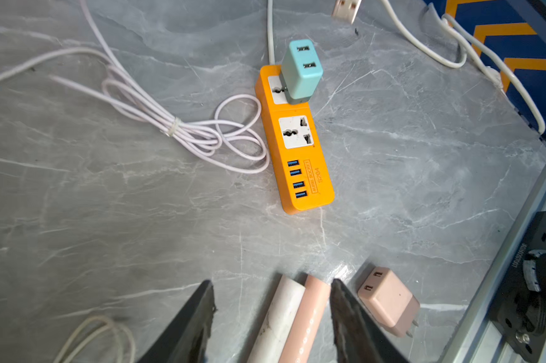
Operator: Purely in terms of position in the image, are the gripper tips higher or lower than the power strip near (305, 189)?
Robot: Lower
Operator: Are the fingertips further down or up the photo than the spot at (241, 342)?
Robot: Up
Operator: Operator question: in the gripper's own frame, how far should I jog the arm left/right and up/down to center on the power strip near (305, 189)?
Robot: Right: 3.3cm; down: 2.5cm
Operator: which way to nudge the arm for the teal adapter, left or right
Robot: Right
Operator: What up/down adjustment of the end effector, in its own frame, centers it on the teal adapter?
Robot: Up: 7.5cm
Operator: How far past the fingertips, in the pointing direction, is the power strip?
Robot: 12.1cm
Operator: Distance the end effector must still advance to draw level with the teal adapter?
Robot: 15.1cm
